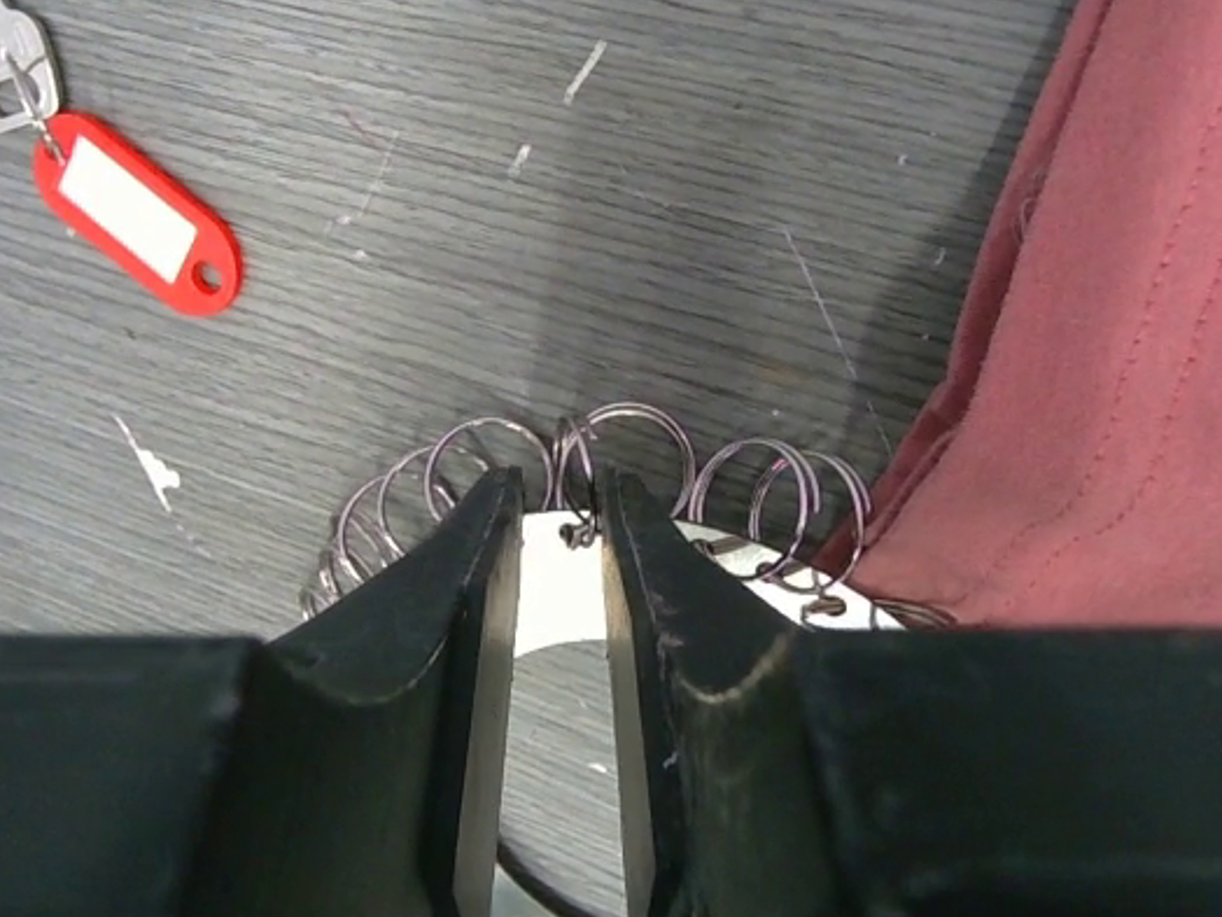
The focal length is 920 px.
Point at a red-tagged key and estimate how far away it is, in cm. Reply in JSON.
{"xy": [110, 194], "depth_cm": 17.2}
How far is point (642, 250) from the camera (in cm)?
14.6
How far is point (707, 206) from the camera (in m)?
0.140
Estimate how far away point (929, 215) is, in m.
0.130
